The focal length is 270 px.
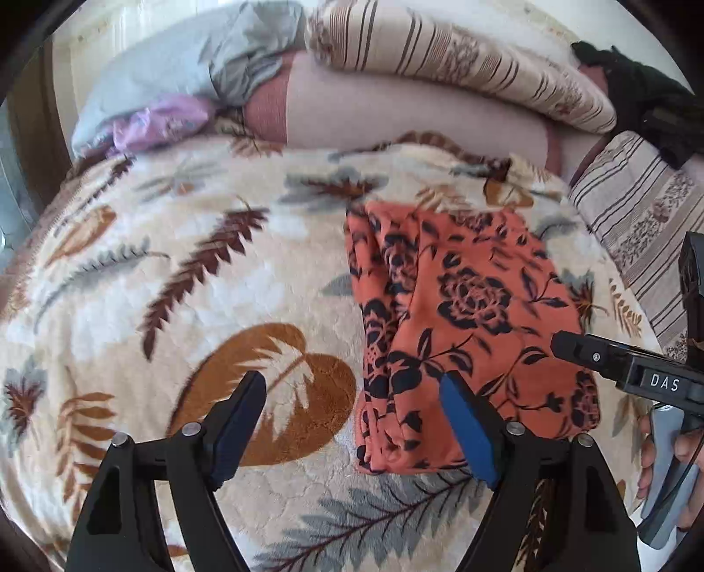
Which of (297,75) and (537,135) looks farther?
(537,135)

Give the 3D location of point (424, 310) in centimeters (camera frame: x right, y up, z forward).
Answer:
(5.1, -0.6, 18.5)

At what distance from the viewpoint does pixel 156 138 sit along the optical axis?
0.333m

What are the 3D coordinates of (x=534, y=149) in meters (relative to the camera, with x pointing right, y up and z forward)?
(0.446, 0.371, 0.467)

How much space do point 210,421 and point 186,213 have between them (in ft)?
1.009

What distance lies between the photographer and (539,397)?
15.8cm

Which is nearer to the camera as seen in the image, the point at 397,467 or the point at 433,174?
the point at 397,467

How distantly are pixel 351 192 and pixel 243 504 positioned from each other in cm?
37.0

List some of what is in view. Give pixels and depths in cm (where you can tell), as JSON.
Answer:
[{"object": "leaf-print blanket", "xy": [176, 286], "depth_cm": 22.9}, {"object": "pillows", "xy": [440, 57]}, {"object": "orange floral garment", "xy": [462, 317], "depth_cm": 19.1}]

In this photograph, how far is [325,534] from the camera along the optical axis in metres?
0.127

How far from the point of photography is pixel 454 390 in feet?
0.332

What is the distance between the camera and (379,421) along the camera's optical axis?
0.141m

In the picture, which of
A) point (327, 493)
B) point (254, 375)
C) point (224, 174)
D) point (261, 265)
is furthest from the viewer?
point (224, 174)

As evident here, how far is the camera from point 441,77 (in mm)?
364

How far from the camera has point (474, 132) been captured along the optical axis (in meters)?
0.445

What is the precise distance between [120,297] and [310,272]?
0.697ft

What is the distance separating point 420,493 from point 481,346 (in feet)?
0.376

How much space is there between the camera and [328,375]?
0.202 metres
